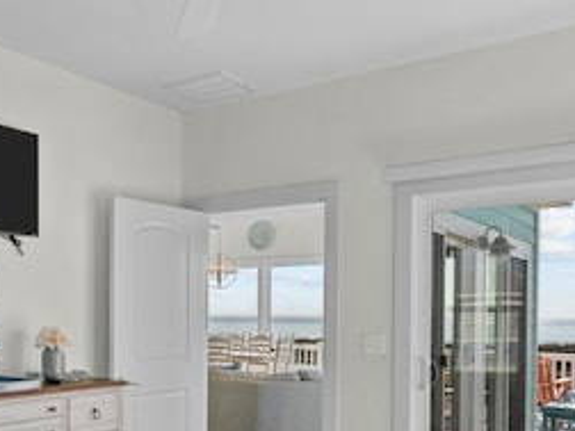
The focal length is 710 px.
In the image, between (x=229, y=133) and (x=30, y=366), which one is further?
(x=229, y=133)

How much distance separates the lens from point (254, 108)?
4593 mm

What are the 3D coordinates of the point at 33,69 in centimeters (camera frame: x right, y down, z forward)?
(-135, -79, 371)

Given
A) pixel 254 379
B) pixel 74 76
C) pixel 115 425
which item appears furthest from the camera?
pixel 254 379

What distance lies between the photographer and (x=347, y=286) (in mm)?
4173

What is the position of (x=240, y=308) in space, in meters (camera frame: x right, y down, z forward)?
(-0.66, 1.29, 9.84)

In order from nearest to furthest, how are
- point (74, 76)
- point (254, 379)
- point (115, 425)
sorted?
point (115, 425), point (74, 76), point (254, 379)

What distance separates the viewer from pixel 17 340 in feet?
11.3

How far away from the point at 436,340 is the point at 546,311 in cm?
55

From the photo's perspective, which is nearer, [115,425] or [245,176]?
[115,425]

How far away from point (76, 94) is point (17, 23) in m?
0.78

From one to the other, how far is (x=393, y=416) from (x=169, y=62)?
2248 millimetres

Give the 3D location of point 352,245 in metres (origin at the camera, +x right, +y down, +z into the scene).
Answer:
(0.33, 0.18, 4.18)

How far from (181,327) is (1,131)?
1698 mm

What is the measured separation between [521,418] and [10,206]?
112 inches

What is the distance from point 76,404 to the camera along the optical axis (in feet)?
10.3

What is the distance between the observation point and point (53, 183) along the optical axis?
3786mm

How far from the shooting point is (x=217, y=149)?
4710 millimetres

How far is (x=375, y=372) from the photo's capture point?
13.2 ft

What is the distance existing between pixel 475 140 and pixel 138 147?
6.21 feet

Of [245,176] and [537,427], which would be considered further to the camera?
[245,176]

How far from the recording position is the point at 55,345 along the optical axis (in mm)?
3371

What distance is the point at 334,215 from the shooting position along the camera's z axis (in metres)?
4.25
